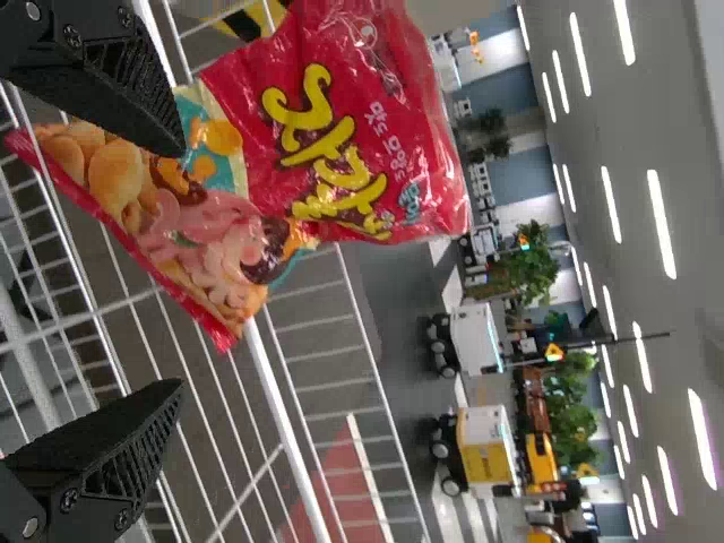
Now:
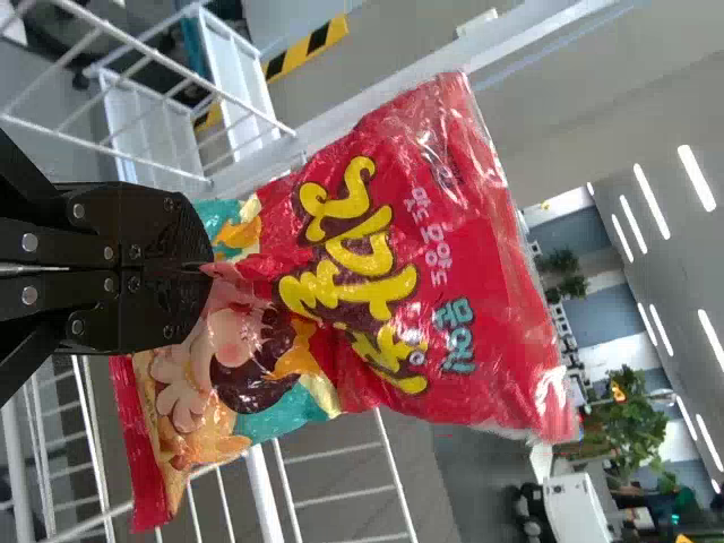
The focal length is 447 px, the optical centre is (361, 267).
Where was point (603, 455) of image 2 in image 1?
[504, 294]
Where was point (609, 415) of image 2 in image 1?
[514, 262]
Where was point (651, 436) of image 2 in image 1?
[545, 278]
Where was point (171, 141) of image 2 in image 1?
out of view
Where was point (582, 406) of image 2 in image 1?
[491, 255]
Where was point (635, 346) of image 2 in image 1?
[545, 206]
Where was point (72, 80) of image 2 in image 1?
out of view
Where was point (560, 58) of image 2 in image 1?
out of view
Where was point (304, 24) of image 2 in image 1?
out of view
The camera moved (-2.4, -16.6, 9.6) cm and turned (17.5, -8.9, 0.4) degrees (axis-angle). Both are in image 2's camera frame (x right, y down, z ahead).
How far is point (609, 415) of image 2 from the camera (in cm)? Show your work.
In image 1: (514, 262)
Lens distortion: small
Corrected for the turn = (514, 262) rotated by (-17.5, 8.9, -0.4) degrees = (607, 406)
Disparity in y = 406 - 415 = -9 px, too small to triangulate
Estimated depth ≈ 772.6 cm
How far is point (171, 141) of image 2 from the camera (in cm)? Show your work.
In image 1: out of view, so can't triangulate
Estimated depth ≈ 160.9 cm
